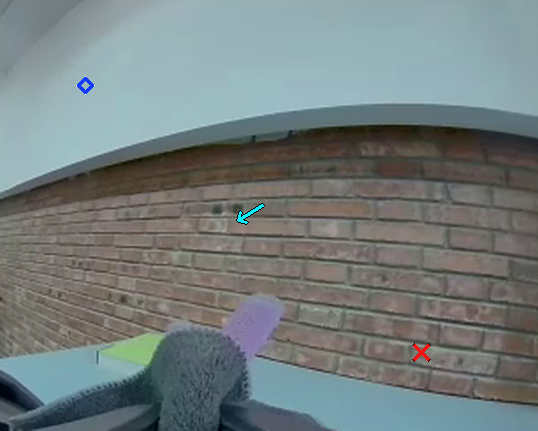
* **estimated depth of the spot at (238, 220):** 848 millimeters.
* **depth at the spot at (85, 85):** 1185 millimeters.
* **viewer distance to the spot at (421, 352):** 599 millimeters.
